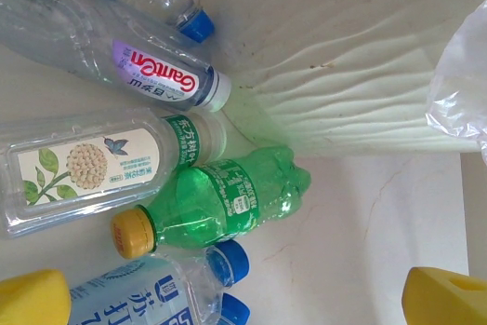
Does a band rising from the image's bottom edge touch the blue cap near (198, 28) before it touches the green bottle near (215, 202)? no
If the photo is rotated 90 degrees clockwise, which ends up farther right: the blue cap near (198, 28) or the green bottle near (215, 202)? the blue cap
